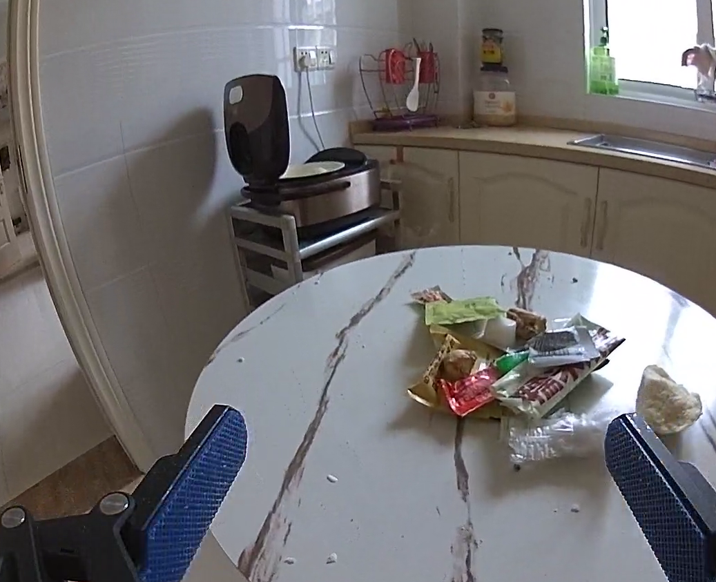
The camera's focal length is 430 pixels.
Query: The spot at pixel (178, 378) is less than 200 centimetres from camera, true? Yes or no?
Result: yes
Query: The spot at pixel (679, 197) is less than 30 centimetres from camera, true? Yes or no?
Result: no
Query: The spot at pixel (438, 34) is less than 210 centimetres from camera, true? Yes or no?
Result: yes
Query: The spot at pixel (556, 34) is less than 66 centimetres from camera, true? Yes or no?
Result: no
